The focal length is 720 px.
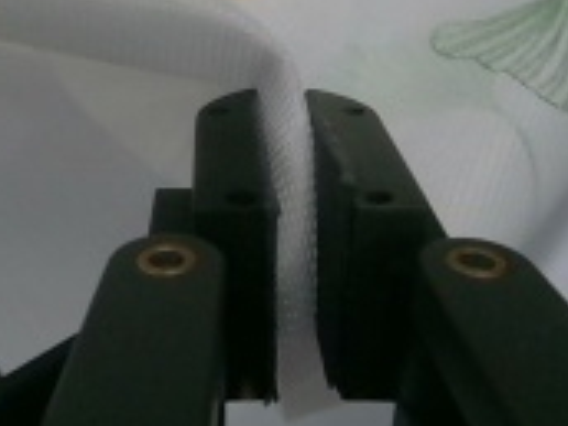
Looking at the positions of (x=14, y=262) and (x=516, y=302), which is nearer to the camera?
(x=516, y=302)

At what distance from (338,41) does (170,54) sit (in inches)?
3.01

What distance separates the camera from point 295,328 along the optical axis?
99 mm

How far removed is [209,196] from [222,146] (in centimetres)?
1.4

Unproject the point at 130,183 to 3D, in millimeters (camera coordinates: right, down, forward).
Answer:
(-38, -7, 174)

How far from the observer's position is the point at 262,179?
3.58 inches

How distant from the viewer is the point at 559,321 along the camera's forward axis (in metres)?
0.071

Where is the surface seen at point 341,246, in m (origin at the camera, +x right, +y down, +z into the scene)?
(0.007, 0.004, 0.089)

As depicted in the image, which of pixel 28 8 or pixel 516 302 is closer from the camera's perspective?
pixel 516 302

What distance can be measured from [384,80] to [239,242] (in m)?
0.113

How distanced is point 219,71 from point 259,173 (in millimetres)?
38

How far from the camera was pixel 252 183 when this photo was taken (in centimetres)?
8.9

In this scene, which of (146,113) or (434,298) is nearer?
(434,298)

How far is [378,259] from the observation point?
0.282 ft

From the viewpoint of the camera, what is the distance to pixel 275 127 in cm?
10.8

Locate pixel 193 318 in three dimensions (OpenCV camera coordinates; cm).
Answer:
(-0.9, 1.0, 6.8)

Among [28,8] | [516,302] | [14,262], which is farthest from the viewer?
[14,262]

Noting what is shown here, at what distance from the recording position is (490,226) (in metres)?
0.182

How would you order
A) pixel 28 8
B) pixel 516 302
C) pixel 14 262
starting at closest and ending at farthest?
pixel 516 302 < pixel 28 8 < pixel 14 262

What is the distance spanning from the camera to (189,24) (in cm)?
11.8

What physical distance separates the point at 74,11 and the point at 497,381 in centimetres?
9.2

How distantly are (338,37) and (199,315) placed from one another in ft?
0.441

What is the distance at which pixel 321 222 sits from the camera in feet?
0.322
